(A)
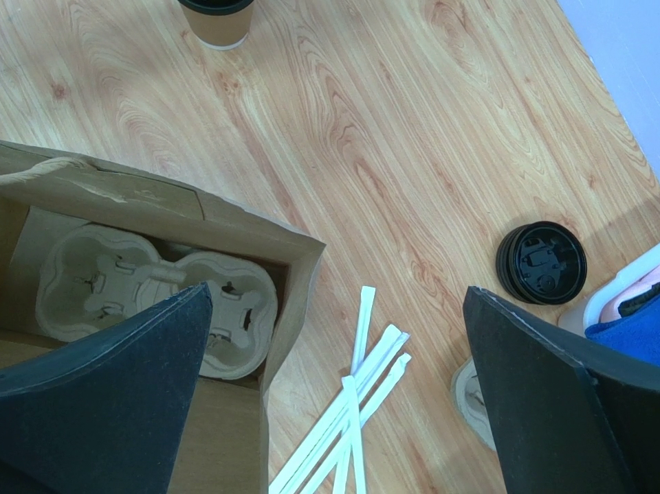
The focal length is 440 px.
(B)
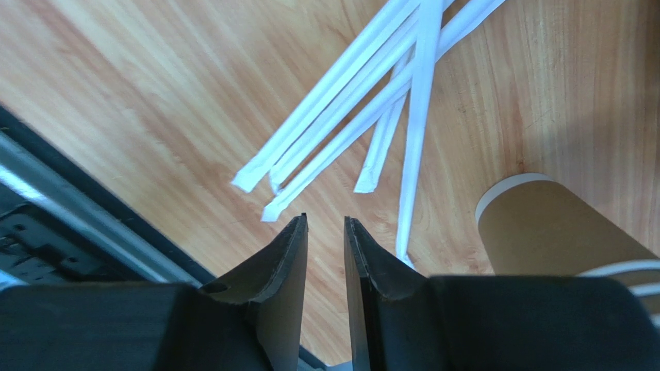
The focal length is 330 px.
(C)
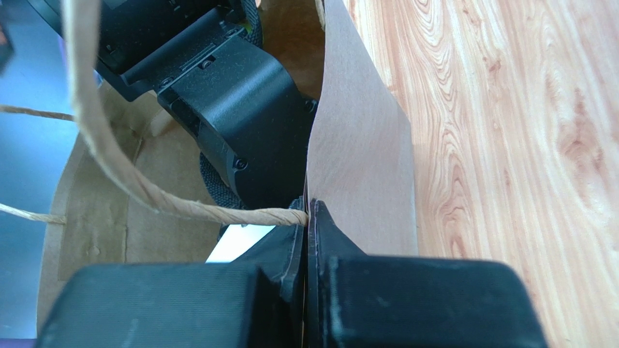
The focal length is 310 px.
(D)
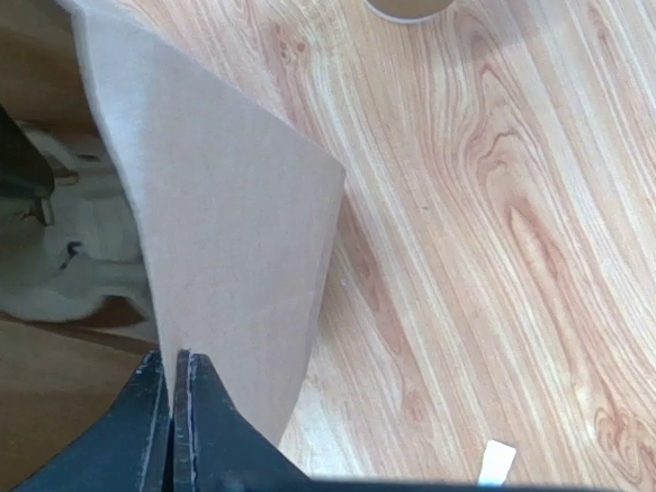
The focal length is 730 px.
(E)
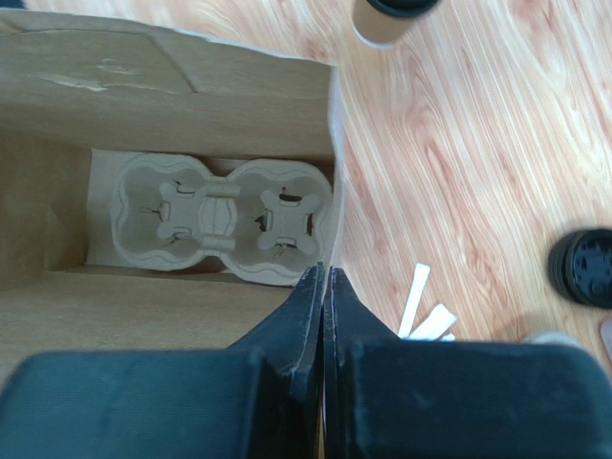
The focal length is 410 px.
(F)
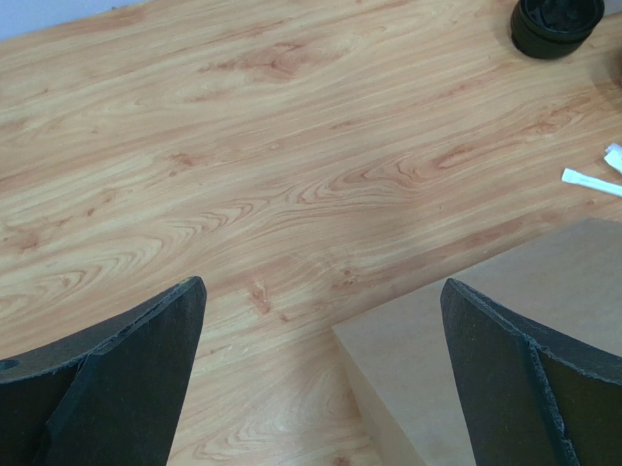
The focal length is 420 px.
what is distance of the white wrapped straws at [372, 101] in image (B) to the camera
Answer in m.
0.187
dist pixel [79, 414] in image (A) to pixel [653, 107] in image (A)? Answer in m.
0.647
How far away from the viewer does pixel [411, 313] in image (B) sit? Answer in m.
0.041
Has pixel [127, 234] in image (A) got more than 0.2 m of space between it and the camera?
Yep.
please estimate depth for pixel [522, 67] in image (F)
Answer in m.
0.500
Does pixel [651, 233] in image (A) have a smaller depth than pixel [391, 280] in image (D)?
Nope.
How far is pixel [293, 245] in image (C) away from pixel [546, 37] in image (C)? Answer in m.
0.611
